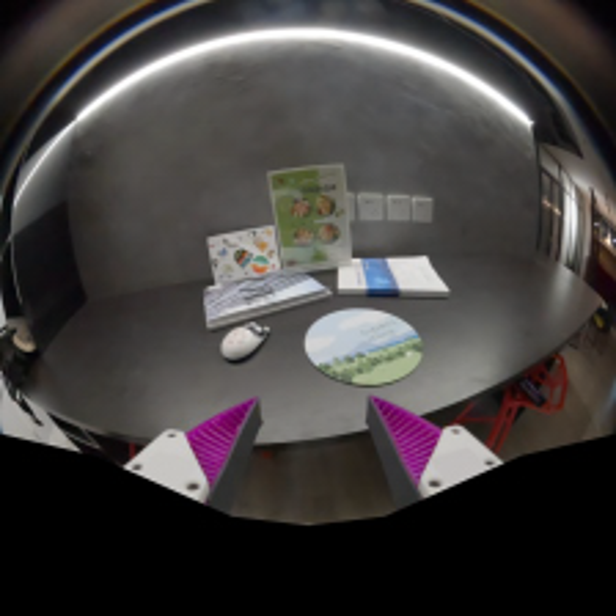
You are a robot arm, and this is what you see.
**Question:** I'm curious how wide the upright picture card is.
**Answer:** 21.4 centimeters

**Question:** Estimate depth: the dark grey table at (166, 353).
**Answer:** 42.6 centimeters

